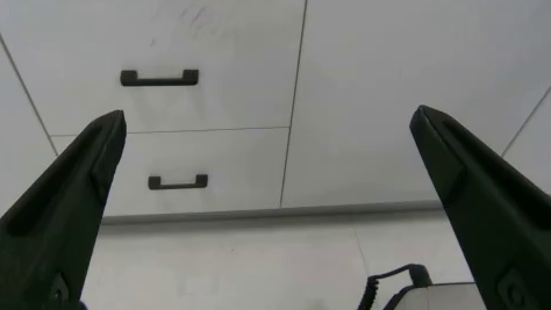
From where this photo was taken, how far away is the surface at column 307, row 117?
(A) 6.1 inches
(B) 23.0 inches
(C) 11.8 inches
B
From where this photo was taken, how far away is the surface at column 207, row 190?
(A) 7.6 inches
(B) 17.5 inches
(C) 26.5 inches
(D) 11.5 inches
C
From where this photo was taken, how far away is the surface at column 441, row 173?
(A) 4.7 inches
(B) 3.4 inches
A
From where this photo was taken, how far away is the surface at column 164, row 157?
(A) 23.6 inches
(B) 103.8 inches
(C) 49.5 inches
A
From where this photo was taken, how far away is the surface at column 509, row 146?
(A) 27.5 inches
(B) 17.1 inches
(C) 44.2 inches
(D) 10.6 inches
A
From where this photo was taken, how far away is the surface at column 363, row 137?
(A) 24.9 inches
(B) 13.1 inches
A
